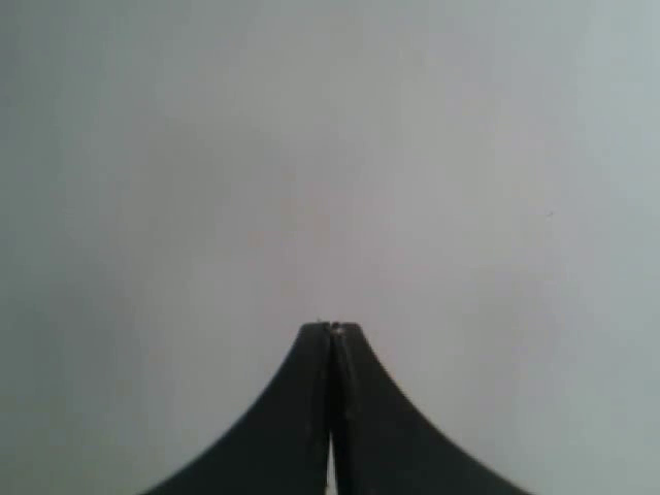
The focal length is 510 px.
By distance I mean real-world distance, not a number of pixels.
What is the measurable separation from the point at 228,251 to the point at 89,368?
228 mm

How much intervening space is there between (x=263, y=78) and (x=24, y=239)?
0.35 m

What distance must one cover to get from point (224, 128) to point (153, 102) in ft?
0.29

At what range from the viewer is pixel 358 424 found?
0.07 m

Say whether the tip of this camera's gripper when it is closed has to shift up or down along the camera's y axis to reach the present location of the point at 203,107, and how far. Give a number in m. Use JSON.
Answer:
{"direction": "up", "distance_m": 0.173}

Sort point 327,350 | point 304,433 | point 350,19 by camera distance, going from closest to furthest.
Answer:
point 304,433 → point 327,350 → point 350,19

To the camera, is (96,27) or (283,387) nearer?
(283,387)

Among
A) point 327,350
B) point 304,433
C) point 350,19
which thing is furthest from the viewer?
point 350,19

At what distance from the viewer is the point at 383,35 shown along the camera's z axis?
606 mm

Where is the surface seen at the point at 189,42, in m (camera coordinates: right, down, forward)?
(-0.165, -0.217, 0.609)

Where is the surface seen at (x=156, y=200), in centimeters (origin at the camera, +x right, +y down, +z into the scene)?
(-21.1, -3.0, 62.5)

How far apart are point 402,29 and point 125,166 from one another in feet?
1.22

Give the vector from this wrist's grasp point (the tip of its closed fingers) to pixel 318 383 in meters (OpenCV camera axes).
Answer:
(-0.003, -0.003, -0.028)

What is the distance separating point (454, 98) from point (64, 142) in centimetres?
47.3

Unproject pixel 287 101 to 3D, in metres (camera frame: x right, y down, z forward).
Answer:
(-0.049, -0.149, 0.615)

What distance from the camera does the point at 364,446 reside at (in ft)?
0.23

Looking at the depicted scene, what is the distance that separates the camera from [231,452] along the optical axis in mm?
68

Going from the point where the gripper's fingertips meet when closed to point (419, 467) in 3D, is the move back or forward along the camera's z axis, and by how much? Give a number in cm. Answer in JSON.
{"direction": "back", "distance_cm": 5.5}

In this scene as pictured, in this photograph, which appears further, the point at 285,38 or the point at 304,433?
the point at 285,38

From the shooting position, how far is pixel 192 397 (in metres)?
0.64

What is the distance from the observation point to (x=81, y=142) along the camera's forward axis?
0.62 meters

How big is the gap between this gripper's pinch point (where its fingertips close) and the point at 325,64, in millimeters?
539

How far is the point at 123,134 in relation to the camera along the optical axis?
0.62 m

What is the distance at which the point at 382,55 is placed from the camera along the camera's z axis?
1.996 ft

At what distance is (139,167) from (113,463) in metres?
0.38

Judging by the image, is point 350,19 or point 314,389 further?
point 350,19

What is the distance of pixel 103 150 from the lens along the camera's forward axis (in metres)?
0.62
